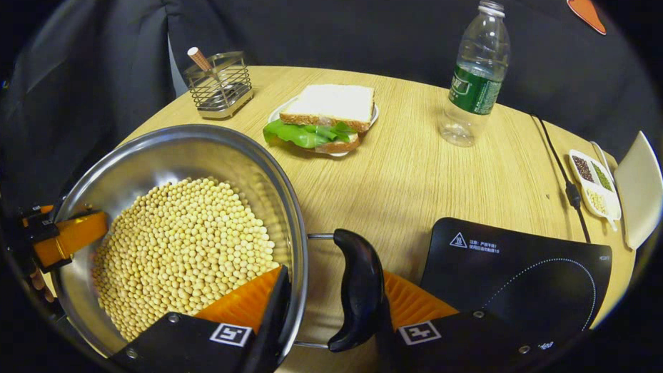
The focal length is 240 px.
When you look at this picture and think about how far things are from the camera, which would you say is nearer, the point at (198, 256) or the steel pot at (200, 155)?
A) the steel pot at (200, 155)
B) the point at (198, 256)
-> B)
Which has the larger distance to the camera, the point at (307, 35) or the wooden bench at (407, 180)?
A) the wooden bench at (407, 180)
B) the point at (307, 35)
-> B)
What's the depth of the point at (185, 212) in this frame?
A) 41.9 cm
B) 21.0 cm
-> B)
